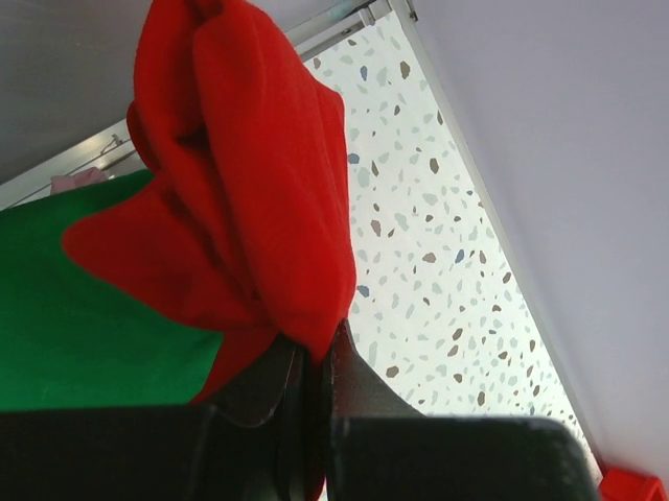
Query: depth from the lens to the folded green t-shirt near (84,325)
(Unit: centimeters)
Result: 26.8
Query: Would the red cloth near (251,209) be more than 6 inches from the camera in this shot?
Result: no
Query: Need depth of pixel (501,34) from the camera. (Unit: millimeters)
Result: 416
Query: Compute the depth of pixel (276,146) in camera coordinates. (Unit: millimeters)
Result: 117
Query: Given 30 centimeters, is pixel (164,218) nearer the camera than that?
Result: yes
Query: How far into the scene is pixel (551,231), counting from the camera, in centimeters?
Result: 53.1
